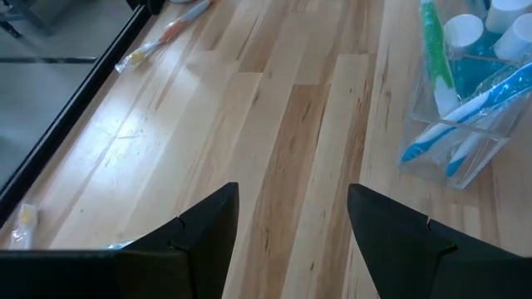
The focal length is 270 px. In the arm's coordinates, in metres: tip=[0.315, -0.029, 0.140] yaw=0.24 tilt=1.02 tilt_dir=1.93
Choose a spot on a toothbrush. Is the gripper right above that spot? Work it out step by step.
Toothbrush: at (445, 95)
Spot straight below the gripper: (314, 275)
Gap right in the picture: about 0.104 m
Gap up in the picture: about 0.090 m
Picture right, in the arm's axes = (cos(yaw), sin(yaw)) = (cos(0.24), sin(0.24)) = (0.971, 0.238)
Picture up, in the arm's axes = (-sin(yaw), cos(yaw)) = (-0.238, 0.971)
Move = gap right * picture right + gap up * picture up = 0.104 * (0.971, 0.238) + 0.090 * (-0.238, 0.971) = (0.080, 0.112) m
Goal = tip + move = (0.315, -0.029) + (0.080, 0.112) = (0.395, 0.083) m
Distance to move = sqrt(0.080^2 + 0.112^2) = 0.138 m
Lined up (within 0.02 m)? 0.138 >= 0.02, so no
